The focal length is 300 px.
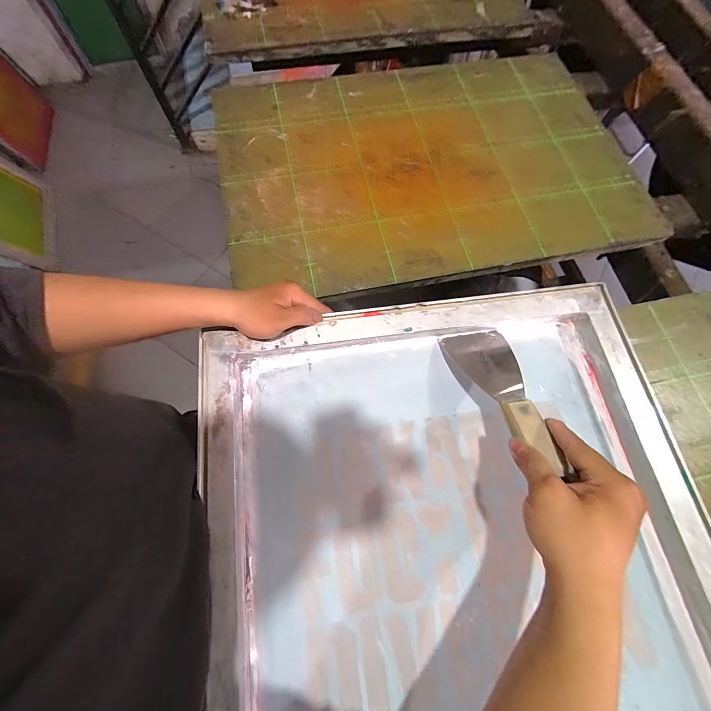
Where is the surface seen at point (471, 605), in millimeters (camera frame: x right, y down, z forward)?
(105, 226, 275)

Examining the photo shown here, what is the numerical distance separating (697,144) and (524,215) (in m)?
0.266

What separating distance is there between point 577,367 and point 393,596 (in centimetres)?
31.1

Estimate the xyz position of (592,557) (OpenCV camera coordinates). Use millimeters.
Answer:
(143, 122, 184)

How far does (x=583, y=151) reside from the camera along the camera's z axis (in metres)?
0.458

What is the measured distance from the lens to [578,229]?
0.410 meters

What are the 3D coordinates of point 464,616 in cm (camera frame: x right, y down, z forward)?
(9.7, 23.3, 27.2)

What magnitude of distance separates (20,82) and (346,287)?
235.2cm

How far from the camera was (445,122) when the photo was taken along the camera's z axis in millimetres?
471

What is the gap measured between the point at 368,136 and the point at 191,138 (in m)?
1.646

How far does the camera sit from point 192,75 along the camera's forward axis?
65.30 inches

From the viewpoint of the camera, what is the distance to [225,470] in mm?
289

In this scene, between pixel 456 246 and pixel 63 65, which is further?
pixel 63 65

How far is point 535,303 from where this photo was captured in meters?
0.348

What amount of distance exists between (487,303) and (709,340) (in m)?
0.277

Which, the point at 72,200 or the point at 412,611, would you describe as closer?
the point at 412,611

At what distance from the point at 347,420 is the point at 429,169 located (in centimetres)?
37.5

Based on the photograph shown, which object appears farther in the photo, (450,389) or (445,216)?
(445,216)

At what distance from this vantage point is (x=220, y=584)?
0.266 m

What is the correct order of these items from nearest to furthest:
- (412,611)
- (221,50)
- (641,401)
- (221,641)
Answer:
(221,641) → (412,611) → (641,401) → (221,50)

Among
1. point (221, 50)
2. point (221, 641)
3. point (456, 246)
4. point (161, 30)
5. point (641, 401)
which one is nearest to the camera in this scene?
point (221, 641)

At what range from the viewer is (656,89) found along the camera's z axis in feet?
1.536

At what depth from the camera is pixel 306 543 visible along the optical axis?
29.0 centimetres
